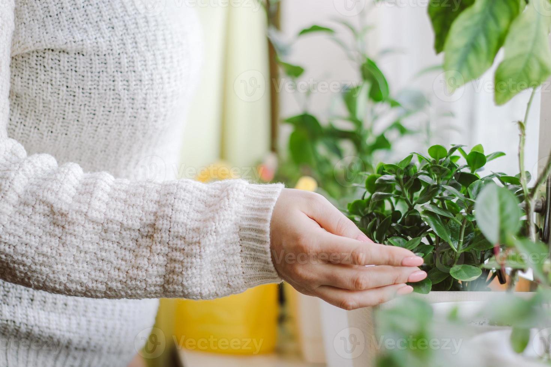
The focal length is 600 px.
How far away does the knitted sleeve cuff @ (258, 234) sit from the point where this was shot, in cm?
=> 52.5
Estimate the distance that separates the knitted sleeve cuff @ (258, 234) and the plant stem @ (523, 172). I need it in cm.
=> 24.3
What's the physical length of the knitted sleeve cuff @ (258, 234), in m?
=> 0.089
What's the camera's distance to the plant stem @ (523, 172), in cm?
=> 53.9
